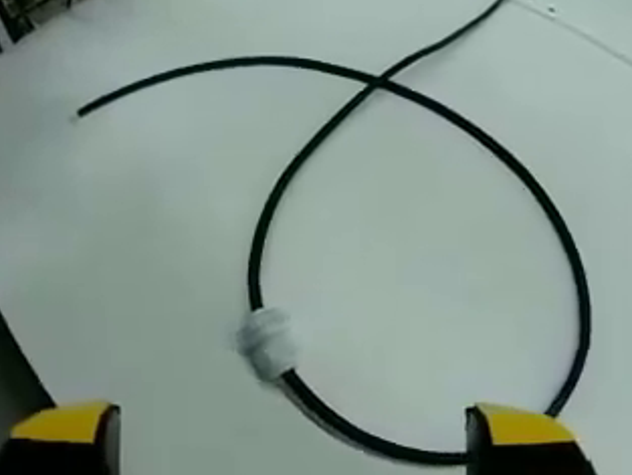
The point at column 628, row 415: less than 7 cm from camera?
nope

